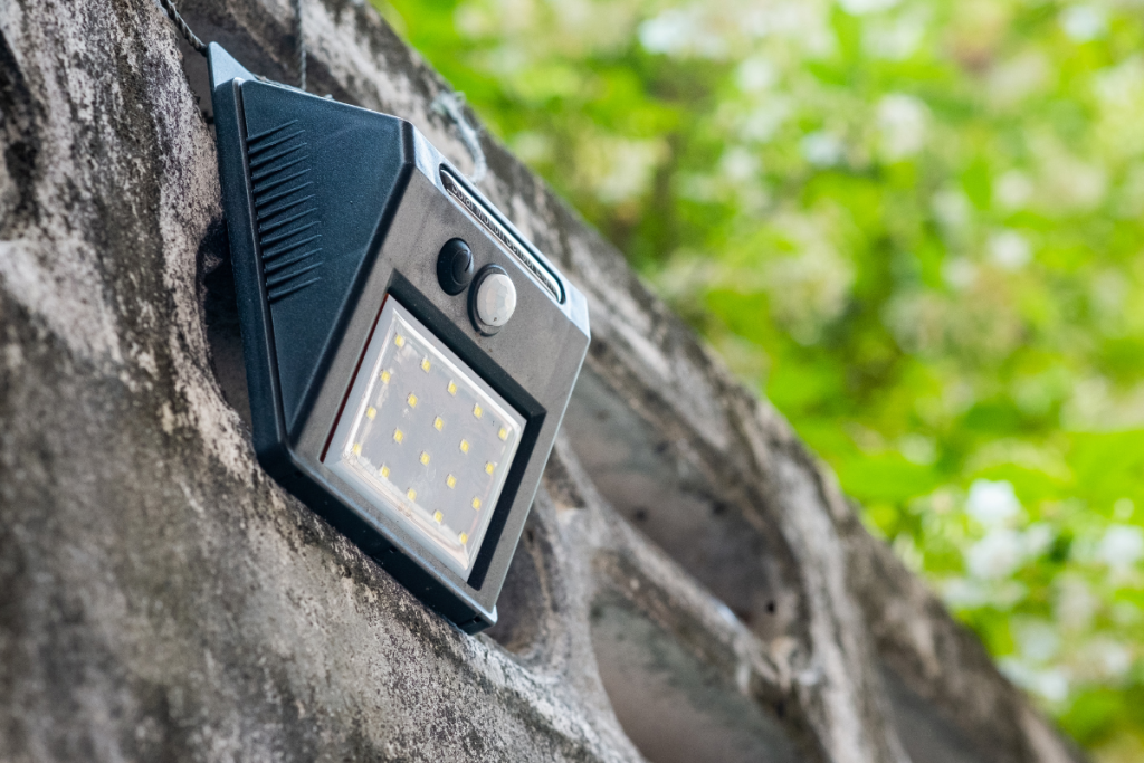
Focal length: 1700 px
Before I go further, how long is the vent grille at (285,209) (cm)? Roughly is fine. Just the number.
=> 4
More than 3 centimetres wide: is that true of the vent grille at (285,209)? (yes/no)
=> No
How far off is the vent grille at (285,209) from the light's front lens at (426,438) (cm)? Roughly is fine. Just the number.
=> 6
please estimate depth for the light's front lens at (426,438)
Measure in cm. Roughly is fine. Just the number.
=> 38
